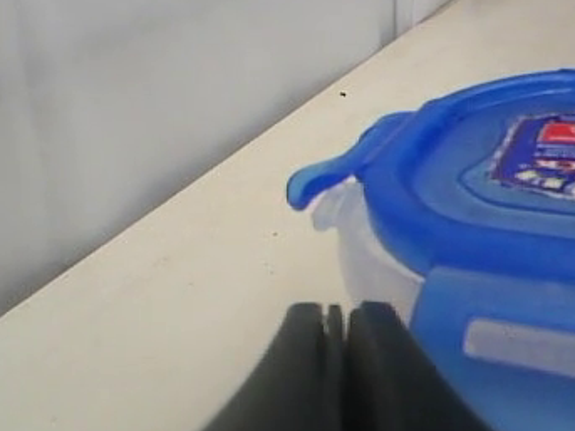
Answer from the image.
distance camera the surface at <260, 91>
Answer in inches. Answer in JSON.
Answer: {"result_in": 26.5}
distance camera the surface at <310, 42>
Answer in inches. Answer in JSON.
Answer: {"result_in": 28.8}
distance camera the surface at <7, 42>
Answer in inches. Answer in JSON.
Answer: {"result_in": 17.7}
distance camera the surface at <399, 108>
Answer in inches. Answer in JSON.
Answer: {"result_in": 26.6}
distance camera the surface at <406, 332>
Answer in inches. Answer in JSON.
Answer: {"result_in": 4.1}
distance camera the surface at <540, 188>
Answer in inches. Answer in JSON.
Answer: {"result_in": 5.0}
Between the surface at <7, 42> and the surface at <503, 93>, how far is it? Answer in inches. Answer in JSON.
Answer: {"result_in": 13.7}
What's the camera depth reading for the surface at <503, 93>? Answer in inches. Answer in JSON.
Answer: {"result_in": 6.6}
